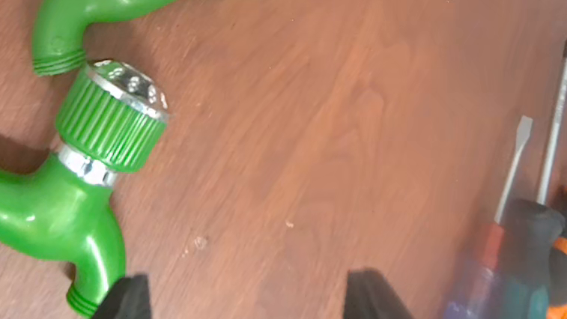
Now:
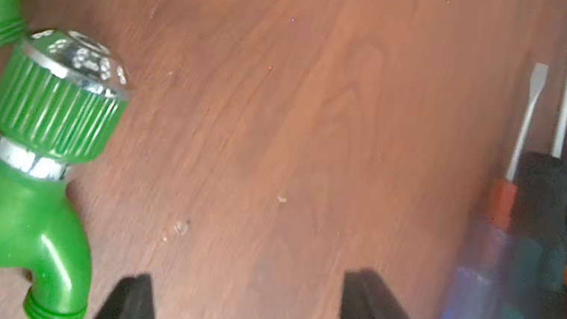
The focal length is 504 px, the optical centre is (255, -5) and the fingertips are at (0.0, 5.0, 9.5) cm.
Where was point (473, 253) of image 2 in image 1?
[462, 289]
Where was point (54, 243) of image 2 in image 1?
[97, 243]
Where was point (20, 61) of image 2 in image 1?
[84, 84]
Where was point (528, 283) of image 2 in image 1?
out of view
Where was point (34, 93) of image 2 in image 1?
[95, 111]
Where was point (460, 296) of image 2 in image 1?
out of view
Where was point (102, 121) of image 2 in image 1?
[147, 139]
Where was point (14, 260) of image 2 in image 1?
[65, 254]
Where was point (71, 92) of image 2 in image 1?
[125, 112]
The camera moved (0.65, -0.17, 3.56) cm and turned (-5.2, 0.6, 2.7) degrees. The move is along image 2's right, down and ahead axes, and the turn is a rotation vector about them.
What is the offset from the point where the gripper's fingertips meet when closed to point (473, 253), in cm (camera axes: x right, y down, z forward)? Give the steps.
Same point in image 1: (462, 289)
Lens distortion: small
Without the rotation = (462, 289) rotated by (5.2, -0.6, -2.7) degrees = (458, 220)
Disparity in y = 220 - 253 = -33 px
Pixels from centre = 220 - (-5) = 225 px
Depth = (focal length * move down - pixels from centre * move ahead) / disparity = (504 * (-0.17) - 225 * 3.56) / (-33) = (-85.68 - 801) / (-33) = -886.68 / (-33) = 26.9 cm
Right of the camera ≈ 11.7 cm
Down from the camera ≈ 12.9 cm
From the fingertips = (right, down, depth) - fingertips = (11.7, 12.9, 26.9) - (0.0, 5.0, 9.5) = (11.7, 7.9, 17.4) cm
Would the fingertips close on that exact spot? no
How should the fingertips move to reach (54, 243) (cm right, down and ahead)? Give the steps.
Same point in image 1: (97, 243)
Lens distortion: small
Without the rotation = (97, 243) rotated by (5.2, -0.6, -2.7) degrees = (108, 196)
Disparity in x = 108 - 54 = 54 px
Pixels from centre = 108 - 255 = -147 px
Depth = (focal length * move right - pixels from centre * move ahead) / disparity = (504 * 0.65 - (-147) * 3.56) / 54 = (327.6 - (-523.32)) / 54 = 850.92 / 54 = 15.8 cm
Right of the camera ≈ -6.3 cm
Down from the camera ≈ 7.3 cm
From the fingertips = (right, down, depth) - fingertips = (-6.3, 7.3, 15.8) - (0.0, 5.0, 9.5) = (-6.3, 2.3, 6.3) cm
Would the fingertips close on that exact spot? no
